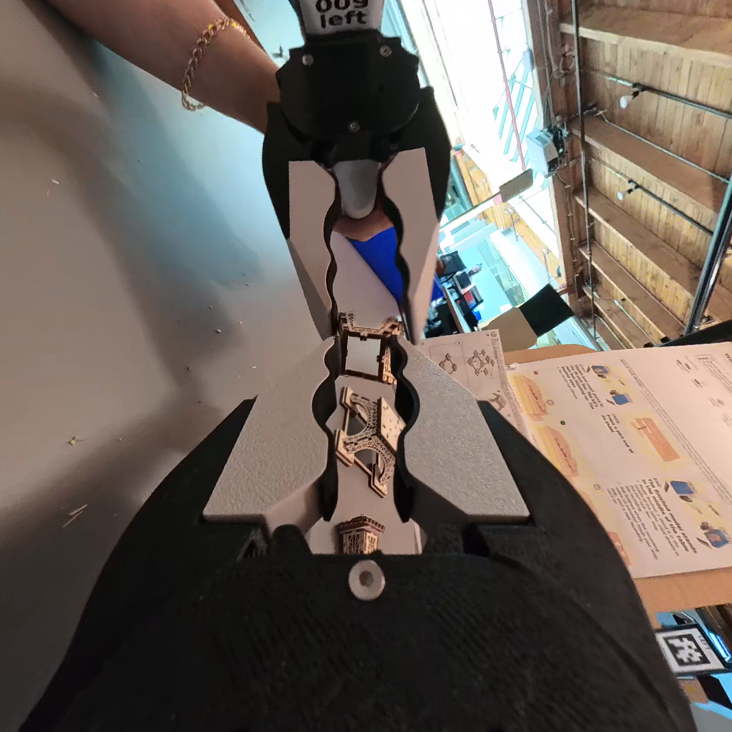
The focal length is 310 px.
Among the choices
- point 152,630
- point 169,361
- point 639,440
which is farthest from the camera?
point 639,440

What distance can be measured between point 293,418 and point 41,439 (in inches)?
4.00

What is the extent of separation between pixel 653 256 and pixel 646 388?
18.103ft

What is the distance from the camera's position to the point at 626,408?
434 mm

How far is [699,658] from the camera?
170.7 cm

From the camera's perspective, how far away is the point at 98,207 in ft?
0.555

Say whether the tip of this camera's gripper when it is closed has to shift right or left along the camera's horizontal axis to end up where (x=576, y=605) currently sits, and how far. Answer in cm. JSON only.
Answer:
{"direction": "right", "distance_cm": 3.4}

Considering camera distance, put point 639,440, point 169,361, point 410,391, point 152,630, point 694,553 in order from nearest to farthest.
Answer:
1. point 152,630
2. point 410,391
3. point 169,361
4. point 694,553
5. point 639,440

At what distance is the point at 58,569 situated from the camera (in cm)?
10.2

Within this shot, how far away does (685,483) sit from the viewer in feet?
1.221

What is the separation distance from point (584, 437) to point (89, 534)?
1.641 feet

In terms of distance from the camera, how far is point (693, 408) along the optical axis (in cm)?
43.3

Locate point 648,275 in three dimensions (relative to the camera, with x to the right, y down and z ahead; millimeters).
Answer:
(4552, -1460, 4952)

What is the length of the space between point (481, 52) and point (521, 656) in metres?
6.992

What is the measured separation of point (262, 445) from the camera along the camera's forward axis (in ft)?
0.256

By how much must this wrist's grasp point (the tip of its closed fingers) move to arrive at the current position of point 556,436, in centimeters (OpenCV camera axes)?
(26.0, 11.1, 26.7)

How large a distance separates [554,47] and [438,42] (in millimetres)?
1826

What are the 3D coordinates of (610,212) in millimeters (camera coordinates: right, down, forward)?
(3904, -2450, 4902)

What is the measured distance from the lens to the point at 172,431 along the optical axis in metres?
0.153

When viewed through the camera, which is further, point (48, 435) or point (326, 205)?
point (326, 205)

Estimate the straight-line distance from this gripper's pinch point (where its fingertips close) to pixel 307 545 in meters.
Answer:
0.107

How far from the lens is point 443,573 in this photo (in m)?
0.051

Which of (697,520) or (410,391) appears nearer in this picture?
(410,391)

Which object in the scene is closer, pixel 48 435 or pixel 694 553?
pixel 48 435

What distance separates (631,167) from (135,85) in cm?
546.1

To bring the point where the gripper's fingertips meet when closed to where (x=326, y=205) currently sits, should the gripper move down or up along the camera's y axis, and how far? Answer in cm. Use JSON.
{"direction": "up", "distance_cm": 6.9}

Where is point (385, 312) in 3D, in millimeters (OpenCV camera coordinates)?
(38, -107, 608)
